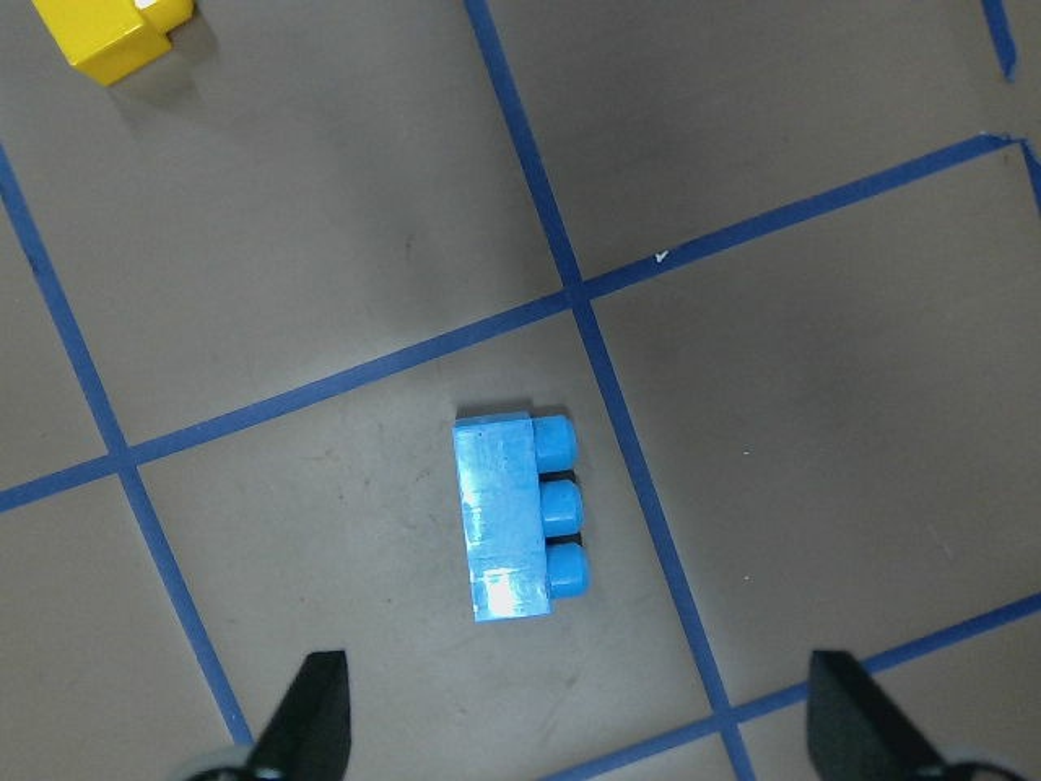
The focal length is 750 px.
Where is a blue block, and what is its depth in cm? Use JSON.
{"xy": [511, 511], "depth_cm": 35.2}
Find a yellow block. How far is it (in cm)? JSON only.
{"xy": [106, 39], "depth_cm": 32.7}
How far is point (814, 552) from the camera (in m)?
0.394
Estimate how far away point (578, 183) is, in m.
0.369
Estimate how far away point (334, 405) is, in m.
0.376
